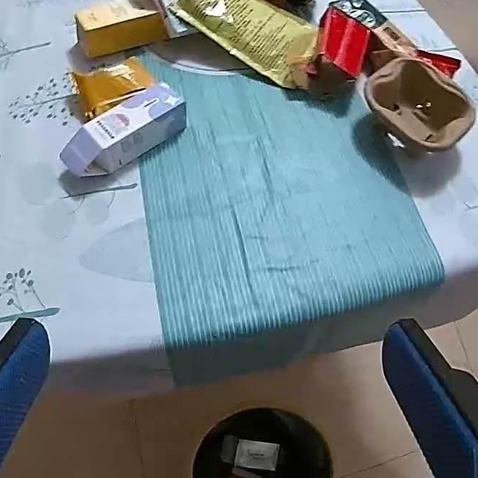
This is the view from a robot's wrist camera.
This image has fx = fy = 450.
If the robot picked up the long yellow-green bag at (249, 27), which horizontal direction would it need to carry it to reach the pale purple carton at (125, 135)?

left

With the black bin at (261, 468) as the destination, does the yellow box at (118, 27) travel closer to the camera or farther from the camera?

farther

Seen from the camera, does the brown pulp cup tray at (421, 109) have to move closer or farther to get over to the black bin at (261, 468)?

farther

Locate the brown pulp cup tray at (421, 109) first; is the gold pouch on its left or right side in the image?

left

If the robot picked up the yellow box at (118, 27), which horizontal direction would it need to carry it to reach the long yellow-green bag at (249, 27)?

right

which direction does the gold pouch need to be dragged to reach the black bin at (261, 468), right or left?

right

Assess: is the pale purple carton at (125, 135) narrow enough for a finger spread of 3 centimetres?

no

